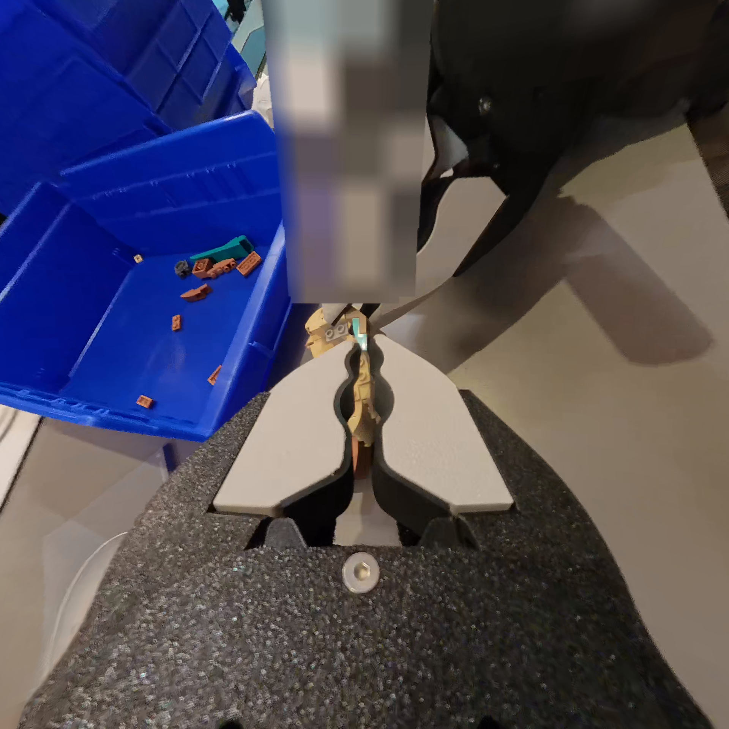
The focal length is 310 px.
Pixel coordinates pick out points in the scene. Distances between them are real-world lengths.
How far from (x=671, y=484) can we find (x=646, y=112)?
0.266m

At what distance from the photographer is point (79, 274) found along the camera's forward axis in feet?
1.096

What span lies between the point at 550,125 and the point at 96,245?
441mm

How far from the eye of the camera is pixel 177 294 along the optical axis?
1.067 feet

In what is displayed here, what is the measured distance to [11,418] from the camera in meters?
0.332

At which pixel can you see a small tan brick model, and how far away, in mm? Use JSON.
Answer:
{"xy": [321, 335], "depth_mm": 189}

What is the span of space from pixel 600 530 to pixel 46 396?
1.240 feet

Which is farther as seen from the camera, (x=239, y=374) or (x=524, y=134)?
(x=239, y=374)

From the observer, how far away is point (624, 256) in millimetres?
185

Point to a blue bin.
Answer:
[118, 406]

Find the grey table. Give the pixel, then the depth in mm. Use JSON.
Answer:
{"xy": [591, 414], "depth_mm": 159}

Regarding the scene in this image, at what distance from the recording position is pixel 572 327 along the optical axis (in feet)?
0.589

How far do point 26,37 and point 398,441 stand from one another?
0.385 metres

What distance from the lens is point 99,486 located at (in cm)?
25.7

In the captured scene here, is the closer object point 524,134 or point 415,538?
point 524,134

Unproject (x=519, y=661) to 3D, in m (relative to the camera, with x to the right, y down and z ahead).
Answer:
(0.021, 0.040, 0.041)

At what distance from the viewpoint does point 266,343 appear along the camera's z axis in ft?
0.680

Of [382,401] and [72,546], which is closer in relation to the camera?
[382,401]

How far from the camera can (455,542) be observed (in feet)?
0.188

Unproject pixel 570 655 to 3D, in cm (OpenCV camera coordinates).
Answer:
(2.8, 3.9, 4.1)
